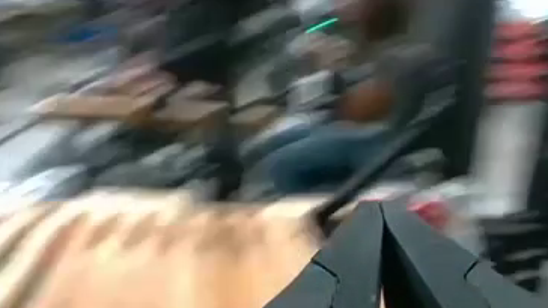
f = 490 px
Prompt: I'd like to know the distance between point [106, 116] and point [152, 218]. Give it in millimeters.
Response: 1363

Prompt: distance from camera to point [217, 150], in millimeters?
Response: 771

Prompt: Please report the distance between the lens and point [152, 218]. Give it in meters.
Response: 0.424

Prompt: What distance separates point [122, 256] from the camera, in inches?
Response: 14.1

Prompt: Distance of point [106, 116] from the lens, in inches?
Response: 66.9

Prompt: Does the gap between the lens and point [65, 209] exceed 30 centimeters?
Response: Yes.

